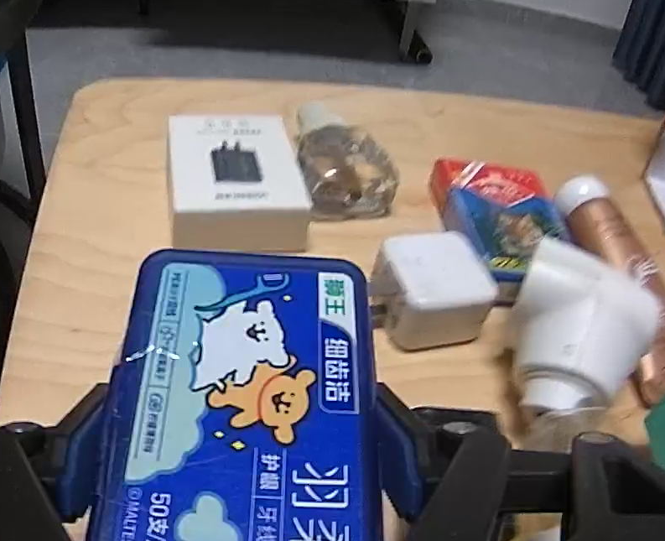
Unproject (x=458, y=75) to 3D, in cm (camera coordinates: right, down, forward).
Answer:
(30.3, -45.2, 140.0)

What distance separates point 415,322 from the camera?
23.9cm

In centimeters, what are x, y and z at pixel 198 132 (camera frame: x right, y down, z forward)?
(-6.3, -6.6, 29.0)

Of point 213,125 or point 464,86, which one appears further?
point 464,86

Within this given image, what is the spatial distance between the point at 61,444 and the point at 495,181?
265mm

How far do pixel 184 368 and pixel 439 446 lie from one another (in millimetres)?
58

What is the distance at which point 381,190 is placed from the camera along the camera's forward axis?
0.998 ft

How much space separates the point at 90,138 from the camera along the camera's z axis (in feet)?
1.051

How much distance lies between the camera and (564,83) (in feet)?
4.992

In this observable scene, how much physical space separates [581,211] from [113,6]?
55.36 inches

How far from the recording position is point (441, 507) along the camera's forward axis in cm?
8.1

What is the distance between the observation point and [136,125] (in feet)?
1.105

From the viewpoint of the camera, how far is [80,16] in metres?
1.328

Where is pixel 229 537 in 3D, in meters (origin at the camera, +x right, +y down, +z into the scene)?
(-0.018, 0.051, 0.110)

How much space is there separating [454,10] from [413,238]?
1.671 metres

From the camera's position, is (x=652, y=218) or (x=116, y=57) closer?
(x=652, y=218)

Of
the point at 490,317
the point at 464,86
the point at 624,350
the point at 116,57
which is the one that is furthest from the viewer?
the point at 464,86

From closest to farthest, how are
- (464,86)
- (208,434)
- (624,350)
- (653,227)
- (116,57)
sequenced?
(208,434), (624,350), (653,227), (116,57), (464,86)

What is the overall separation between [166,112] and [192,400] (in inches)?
10.26

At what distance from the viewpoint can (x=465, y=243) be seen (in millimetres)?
259

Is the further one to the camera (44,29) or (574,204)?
(44,29)

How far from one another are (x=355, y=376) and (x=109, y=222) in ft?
0.586

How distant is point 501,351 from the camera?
0.855 feet
